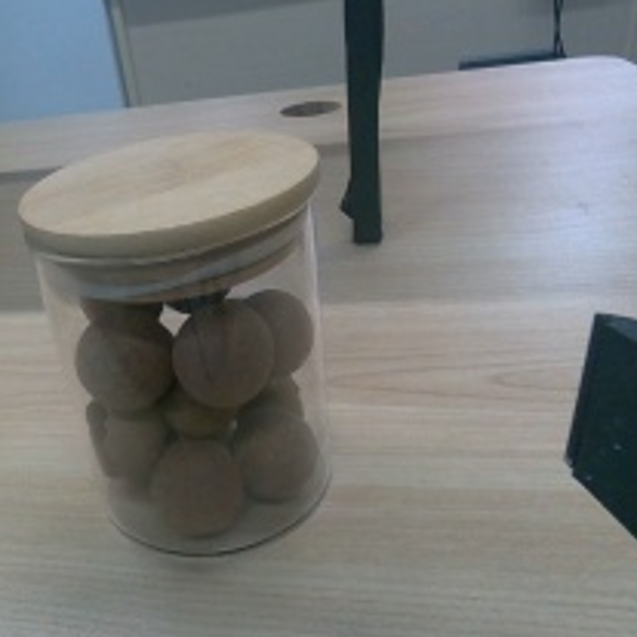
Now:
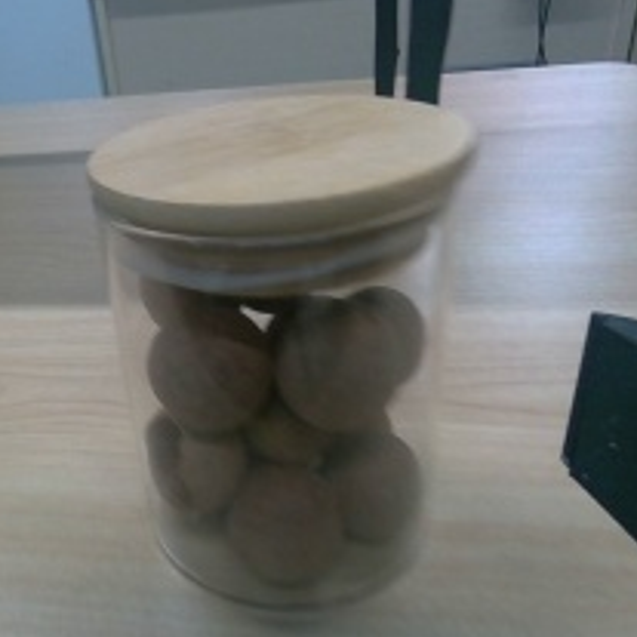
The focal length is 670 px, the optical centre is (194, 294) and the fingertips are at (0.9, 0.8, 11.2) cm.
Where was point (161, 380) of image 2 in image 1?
[82, 370]
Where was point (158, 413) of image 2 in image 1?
[92, 399]
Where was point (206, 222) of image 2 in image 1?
[92, 249]
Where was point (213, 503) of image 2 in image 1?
[136, 470]
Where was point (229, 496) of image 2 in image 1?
[148, 465]
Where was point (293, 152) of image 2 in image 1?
[173, 187]
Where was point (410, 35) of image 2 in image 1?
[345, 57]
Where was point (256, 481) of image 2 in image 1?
[172, 452]
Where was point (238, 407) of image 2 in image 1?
[139, 390]
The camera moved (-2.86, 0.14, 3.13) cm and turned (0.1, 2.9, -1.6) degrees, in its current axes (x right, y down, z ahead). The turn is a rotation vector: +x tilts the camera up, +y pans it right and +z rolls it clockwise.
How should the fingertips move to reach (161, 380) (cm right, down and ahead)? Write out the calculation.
Match in image 1: (82, 370)
Lens distortion: small
With the camera's turn undone = (82, 370) rotated by (-0.1, -2.9, 1.6) degrees = (45, 368)
Disparity in x = 45 − 161 = -116 px
Pixels from centre = 45 − 194 = -149 px
Depth = (focal length × move right − pixels from centre × move ahead) / disparity = (670 × (-2.86) − (-149) × 3.13) / (-116) = (-1916.2 − (-466.37)) / (-116) = -1449.83 / (-116) = 12.5 cm
Right of the camera = (x − centre x) × depth / focal length = (161 − 194) × 12.5 / 670 = -0.6 cm
Down from the camera = (y − centre y) × depth / focal length = (380 − 294) × 12.5 / 670 = 1.6 cm
From the fingertips = (right, down, depth) − fingertips = (-0.6, 1.6, 12.5) − (0.9, 0.8, 11.2) = (-1.5, 0.8, 1.3) cm
Between the fingers? maybe
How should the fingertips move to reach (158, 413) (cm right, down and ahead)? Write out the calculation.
Match in image 1: (92, 399)
Lens distortion: small
With the camera's turn undone = (92, 399) rotated by (-0.1, -2.9, 1.6) degrees = (54, 398)
Disparity in x = 54 − 158 = -104 px
Pixels from centre = 54 − 194 = -140 px
Depth = (focal length × move right − pixels from centre × move ahead) / disparity = (670 × (-2.86) − (-140) × 3.13) / (-104) = (-1916.2 − (-438.2)) / (-104) = -1478 / (-104) = 14.2 cm
Right of the camera = (x − centre x) × depth / focal length = (158 − 194) × 14.2 / 670 = -0.8 cm
Down from the camera = (y − centre y) × depth / focal length = (413 − 294) × 14.2 / 670 = 2.5 cm
From the fingertips = (right, down, depth) − fingertips = (-0.8, 2.5, 14.2) − (0.9, 0.8, 11.2) = (-1.7, 1.7, 3.0) cm
Between the fingers? no
